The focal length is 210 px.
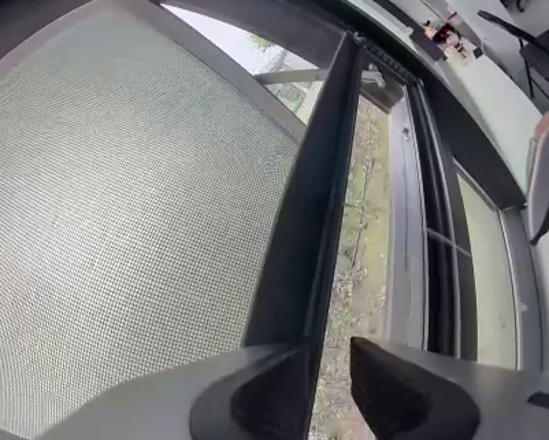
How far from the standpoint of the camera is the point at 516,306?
13.68 inches

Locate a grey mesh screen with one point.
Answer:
[99, 209]

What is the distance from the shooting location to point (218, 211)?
403mm

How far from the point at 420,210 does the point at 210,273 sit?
1.124 ft

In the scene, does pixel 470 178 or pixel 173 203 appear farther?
pixel 470 178

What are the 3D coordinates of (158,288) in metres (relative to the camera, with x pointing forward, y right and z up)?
(0.310, -0.186, -0.102)

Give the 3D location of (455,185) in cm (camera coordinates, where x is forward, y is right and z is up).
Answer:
(22.3, 25.2, 5.7)

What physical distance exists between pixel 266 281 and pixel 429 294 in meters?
0.155

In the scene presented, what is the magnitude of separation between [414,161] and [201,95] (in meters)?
0.448

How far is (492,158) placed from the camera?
397mm

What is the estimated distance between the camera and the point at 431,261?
163 mm

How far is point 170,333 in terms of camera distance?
0.299m

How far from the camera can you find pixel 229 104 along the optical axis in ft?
1.560

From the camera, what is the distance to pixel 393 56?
1.073ft

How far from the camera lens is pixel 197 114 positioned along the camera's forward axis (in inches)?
16.65

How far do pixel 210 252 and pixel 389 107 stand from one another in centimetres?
52.0

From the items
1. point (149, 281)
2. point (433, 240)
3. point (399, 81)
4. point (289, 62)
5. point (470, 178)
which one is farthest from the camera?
point (470, 178)

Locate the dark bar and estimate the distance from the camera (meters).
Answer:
(312, 235), 0.123 meters

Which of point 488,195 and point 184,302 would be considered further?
point 488,195
